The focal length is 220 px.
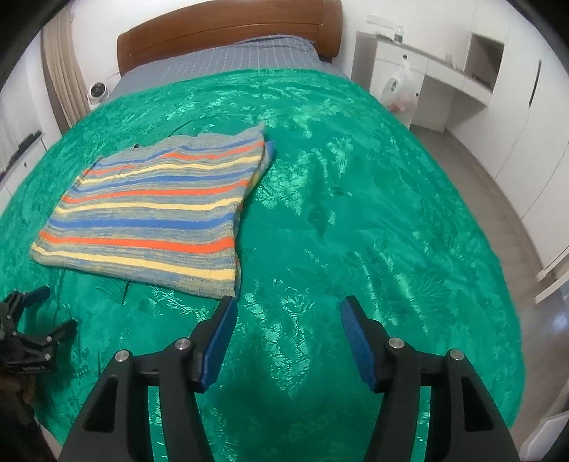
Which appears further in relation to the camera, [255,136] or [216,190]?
[255,136]

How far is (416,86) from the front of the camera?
0.995 meters

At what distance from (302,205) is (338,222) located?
42mm

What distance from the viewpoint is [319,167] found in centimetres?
27.0

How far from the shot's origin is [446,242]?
0.201m

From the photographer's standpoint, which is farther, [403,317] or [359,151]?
[359,151]

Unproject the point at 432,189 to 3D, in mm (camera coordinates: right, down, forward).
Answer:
(207, -77, 259)

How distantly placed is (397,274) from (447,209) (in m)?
0.153

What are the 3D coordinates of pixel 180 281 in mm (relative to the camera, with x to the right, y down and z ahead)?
(-93, 33, 171)

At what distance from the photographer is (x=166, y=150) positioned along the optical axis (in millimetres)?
298

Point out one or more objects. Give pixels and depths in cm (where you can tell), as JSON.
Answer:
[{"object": "wooden headboard", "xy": [227, 32]}, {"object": "garment", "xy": [156, 210], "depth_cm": 21.8}, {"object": "green spread", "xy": [355, 213], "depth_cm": 22.5}, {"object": "plastic bag", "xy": [399, 89], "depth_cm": 101.4}]

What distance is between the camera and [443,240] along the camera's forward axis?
202mm

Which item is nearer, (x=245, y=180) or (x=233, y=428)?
(x=233, y=428)

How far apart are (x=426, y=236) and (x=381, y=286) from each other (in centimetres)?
8.8

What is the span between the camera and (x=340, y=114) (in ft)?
1.203

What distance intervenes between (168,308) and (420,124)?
2.403m

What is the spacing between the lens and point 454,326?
14.0 cm

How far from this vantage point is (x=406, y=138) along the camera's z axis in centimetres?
36.7
